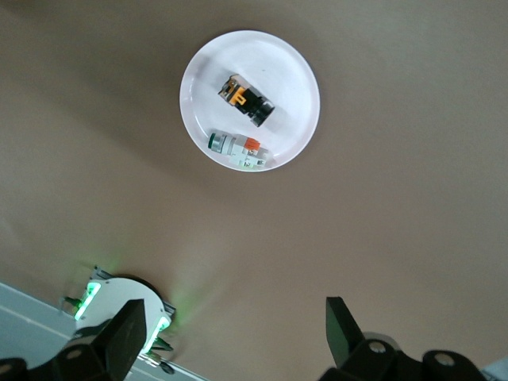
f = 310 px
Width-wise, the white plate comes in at 18.5 cm.
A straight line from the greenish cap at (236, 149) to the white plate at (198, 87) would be 9.6 cm long.
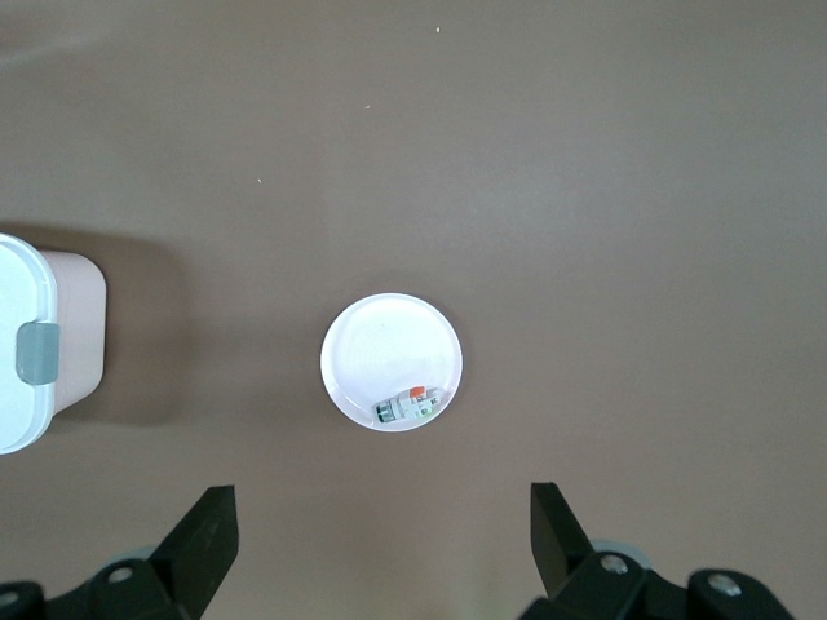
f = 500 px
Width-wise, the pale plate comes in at 18.5 cm.
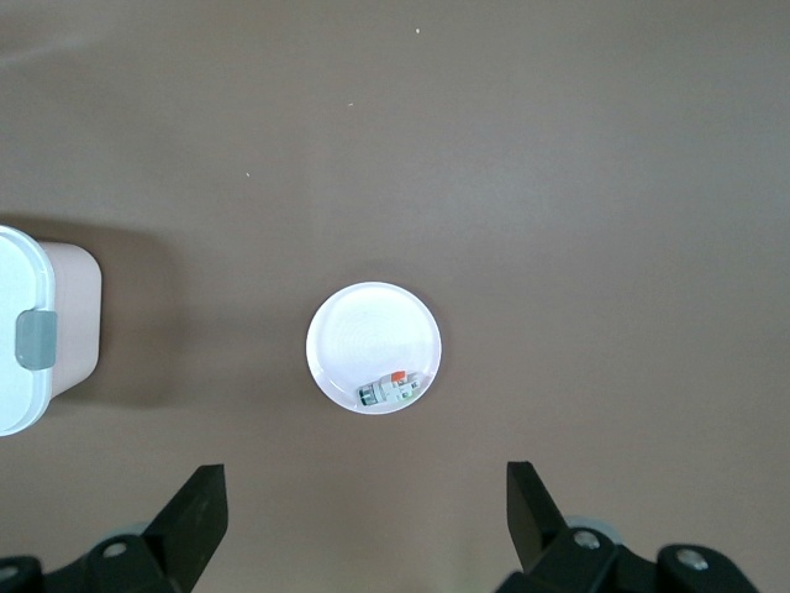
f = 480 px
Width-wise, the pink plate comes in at 18.5 cm.
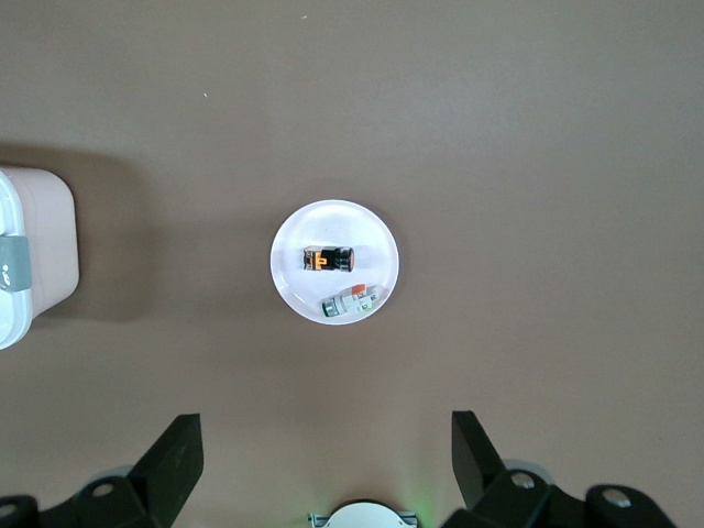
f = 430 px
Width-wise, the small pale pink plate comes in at 18.7 cm.
